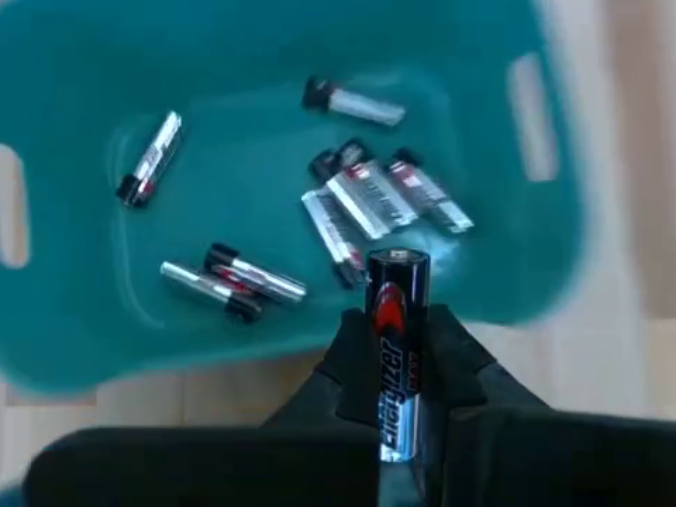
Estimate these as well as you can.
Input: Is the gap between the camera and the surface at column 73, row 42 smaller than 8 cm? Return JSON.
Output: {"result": false}
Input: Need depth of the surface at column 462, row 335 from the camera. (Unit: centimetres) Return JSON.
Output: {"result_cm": 8.8}
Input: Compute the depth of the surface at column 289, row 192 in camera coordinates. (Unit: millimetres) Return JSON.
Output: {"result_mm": 232}
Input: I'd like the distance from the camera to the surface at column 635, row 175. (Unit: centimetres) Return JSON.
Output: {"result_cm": 23.2}
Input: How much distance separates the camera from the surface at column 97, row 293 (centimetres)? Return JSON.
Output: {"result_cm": 20.6}
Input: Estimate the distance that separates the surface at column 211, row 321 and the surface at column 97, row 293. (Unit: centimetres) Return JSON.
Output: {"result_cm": 5.3}
